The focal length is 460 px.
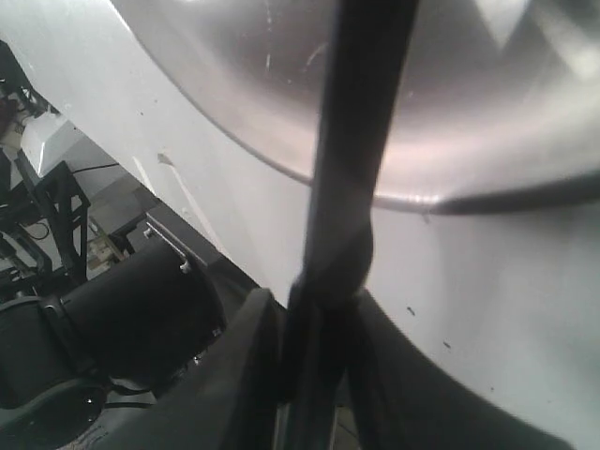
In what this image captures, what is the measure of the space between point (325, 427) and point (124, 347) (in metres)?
0.28

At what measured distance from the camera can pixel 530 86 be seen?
7.1cm

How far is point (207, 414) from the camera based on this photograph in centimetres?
6.6

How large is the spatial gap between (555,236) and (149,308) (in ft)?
1.02

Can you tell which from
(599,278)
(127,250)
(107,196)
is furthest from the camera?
(127,250)

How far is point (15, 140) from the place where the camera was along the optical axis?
5.316 ft

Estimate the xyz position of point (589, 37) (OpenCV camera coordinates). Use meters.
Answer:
(0.038, -0.022, 0.060)

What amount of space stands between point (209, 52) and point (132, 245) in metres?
3.48

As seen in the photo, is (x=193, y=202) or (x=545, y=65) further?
(x=193, y=202)

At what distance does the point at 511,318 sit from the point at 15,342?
0.33 m

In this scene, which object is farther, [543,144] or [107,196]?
[107,196]

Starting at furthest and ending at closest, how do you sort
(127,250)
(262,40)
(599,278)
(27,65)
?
(127,250), (27,65), (262,40), (599,278)

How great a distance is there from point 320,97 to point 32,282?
57.66 inches

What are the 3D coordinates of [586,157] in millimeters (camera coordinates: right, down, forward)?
(39, -6, 64)

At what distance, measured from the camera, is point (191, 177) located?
278 millimetres

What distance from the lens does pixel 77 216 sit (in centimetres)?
149.9

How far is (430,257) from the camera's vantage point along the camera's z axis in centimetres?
12.2

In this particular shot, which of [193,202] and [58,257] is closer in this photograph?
[193,202]

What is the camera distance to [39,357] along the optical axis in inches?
12.45

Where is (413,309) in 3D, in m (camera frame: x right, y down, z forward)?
(0.036, 0.032, 0.144)

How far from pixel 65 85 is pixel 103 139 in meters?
0.08

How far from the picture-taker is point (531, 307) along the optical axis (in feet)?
0.33

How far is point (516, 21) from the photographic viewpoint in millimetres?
69
